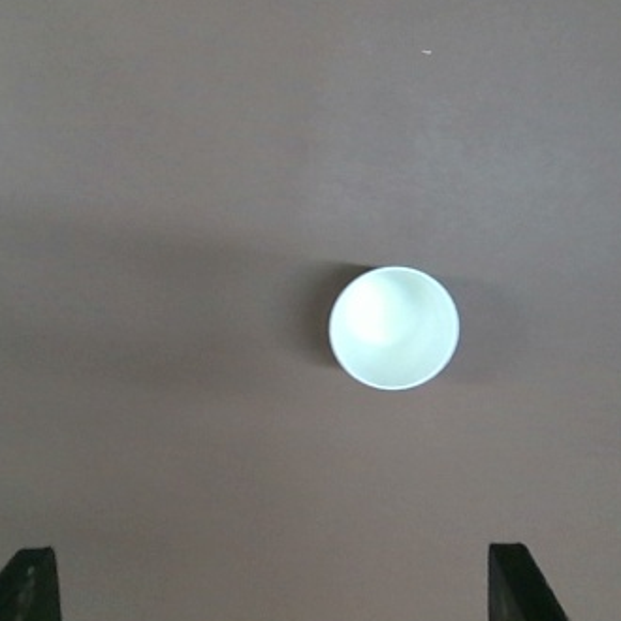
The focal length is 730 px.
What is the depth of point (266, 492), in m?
0.537
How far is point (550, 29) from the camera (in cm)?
49.5
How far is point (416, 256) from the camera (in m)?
0.516
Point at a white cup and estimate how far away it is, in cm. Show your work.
Location: (394, 320)
Edges: (394, 268), (394, 388)
Size in the image = 388 − 268 = 120 px
True size ≈ 7.8 cm
Distance from the camera = focal length × true size ÷ size in the image = 730 × 7.8 ÷ 120 = 47.5 cm
